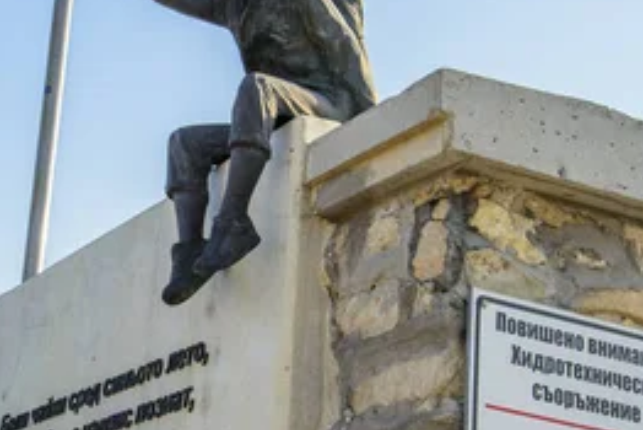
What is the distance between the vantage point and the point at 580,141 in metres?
4.33

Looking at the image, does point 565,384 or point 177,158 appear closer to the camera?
point 565,384

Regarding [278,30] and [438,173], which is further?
[278,30]

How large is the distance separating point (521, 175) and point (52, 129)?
614 centimetres

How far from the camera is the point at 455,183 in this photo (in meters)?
4.22

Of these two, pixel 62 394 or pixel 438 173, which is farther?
pixel 62 394

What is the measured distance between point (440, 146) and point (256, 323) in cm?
84

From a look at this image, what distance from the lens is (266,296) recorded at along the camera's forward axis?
455 cm

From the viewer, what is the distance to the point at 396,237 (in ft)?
14.1

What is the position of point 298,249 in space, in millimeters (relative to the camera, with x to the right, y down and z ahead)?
(-68, 100, 4545)

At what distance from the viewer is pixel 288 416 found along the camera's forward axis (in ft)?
14.2

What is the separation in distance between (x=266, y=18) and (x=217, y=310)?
1.06 m

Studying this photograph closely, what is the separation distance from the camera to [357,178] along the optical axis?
4.43 meters

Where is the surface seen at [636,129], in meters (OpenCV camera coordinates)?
(0.89, -0.24, 4.46)

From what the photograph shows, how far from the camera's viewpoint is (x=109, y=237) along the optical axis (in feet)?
18.4

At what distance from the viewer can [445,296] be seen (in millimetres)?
4098

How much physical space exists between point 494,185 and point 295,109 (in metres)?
0.82

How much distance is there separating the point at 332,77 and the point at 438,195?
1.03 m

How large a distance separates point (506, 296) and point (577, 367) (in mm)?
275

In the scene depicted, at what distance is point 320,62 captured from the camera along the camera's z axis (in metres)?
5.17

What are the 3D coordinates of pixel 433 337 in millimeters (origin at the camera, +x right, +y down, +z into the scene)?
(289, 319, 4070)
